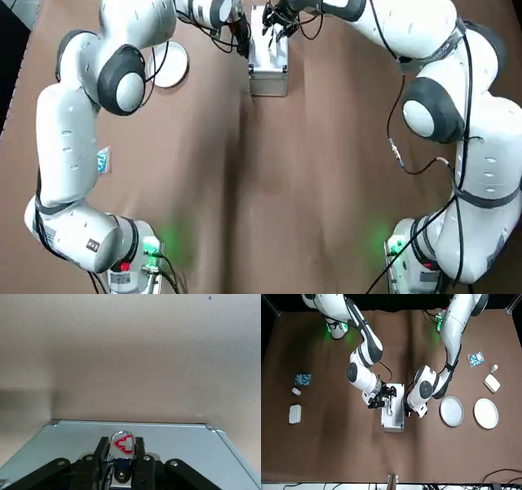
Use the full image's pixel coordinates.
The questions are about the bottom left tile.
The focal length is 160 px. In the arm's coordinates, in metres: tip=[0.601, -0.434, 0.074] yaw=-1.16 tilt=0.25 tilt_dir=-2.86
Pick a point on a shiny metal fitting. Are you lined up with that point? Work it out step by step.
Shiny metal fitting: at (123, 444)
Spot straight below the gripper: (122, 445)
Gap right in the picture: about 0.000 m
Gap up in the picture: about -0.008 m
Picture right, in the arm's axes = (cos(yaw), sin(yaw)) = (cos(-1.16), sin(-1.16)) = (0.399, -0.917)
Picture up, in the arm's axes = (-sin(yaw), cos(yaw)) = (0.917, 0.399)
Move = gap right * picture right + gap up * picture up = 0.000 * (0.399, -0.917) + (-0.008) * (0.917, 0.399) = (-0.007, -0.003) m
New position = tip + move = (0.601, -0.434) + (-0.007, -0.003) = (0.594, -0.437) m
Length of the move = sqrt((-0.007)^2 + (-0.003)^2) = 0.008 m
Lined up (within 0.02 m)? 0.008 < 0.02, so yes
